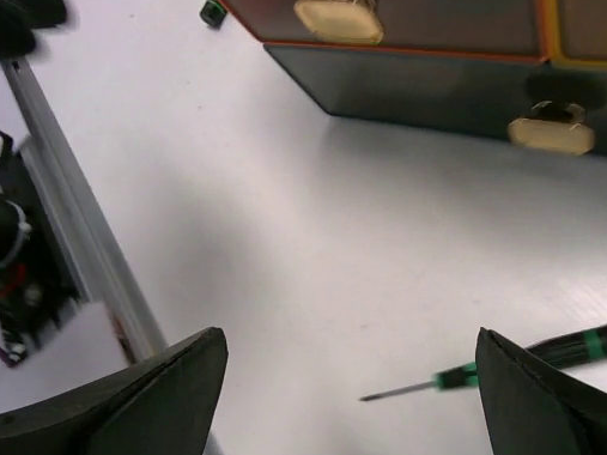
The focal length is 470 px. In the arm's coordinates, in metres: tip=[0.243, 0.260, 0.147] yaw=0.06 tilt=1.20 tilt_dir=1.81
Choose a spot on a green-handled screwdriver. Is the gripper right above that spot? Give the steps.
Green-handled screwdriver: pixel (598, 344)
Going straight down, the gripper lands at: (450, 375)
Offset right in the image ≈ 0.076 m
Offset up in the image ≈ 0.011 m
Image right, in the arm's axes = (cos(yaw), sin(yaw)) = (cos(0.06), sin(0.06)) = (0.998, 0.060)
Image up, in the arm's axes = (-sin(yaw), cos(yaw)) = (-0.060, 0.998)
Move = offset right × image right + offset up × image up = 0.076 × (0.998, 0.060) + 0.011 × (-0.060, 0.998) = (0.075, 0.016) m
Target = tip + move = (0.243, 0.260) + (0.075, 0.016) = (0.318, 0.276) m
Distance to move = √(0.075² + 0.016²) = 0.077 m
Lined up (within 0.02 m)? 0.077 ≥ 0.02, so no
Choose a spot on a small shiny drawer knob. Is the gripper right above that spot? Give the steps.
Small shiny drawer knob: pixel (337, 18)
Going straight down, the gripper lands at: (450, 375)
Offset right in the image ≈ -0.012 m
Offset up in the image ≈ 0.139 m
Image right, in the arm's axes = (cos(yaw), sin(yaw)) = (cos(0.06), sin(0.06)) = (0.998, 0.060)
Image up, in the arm's axes = (-sin(yaw), cos(yaw)) = (-0.060, 0.998)
Move = offset right × image right + offset up × image up = -0.012 × (0.998, 0.060) + 0.139 × (-0.060, 0.998) = (-0.020, 0.138) m
Target = tip + move = (0.243, 0.260) + (-0.020, 0.138) = (0.223, 0.398) m
Distance to move = √((-0.020)² + 0.138²) = 0.139 m
Lined up (within 0.02 m)? 0.139 ≥ 0.02, so no
